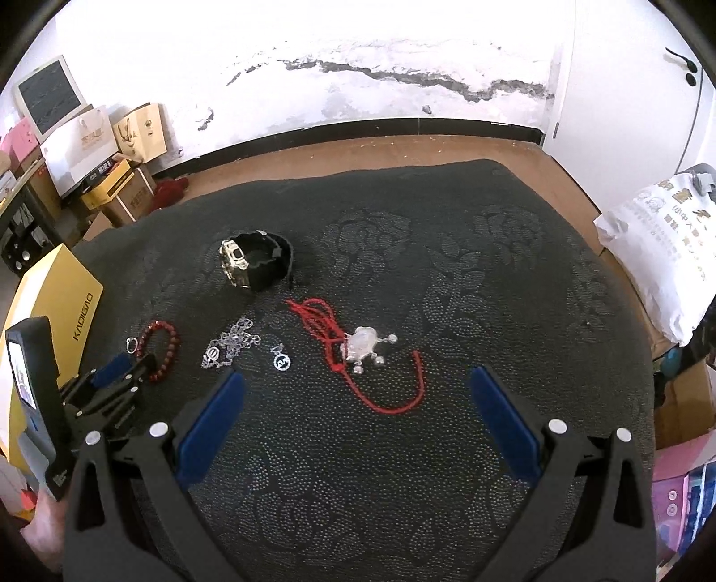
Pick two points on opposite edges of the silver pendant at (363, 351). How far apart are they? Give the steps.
Physical size ≈ 3.6 cm
Endpoints: (353, 370), (375, 330)
Size in pixels = √((375 - 353)² + (370 - 330)²) = 46 px
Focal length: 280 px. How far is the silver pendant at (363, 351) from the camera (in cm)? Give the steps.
Depth = focal length · physical size / size in pixels = 280 · 3.6 / 46 = 21.9 cm
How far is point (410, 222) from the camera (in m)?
0.287
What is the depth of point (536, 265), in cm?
24.0
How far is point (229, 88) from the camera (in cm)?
101.5
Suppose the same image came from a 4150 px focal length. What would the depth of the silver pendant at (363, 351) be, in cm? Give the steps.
Depth = focal length · physical size / size in pixels = 4150 · 3.6 / 46 = 324.8 cm
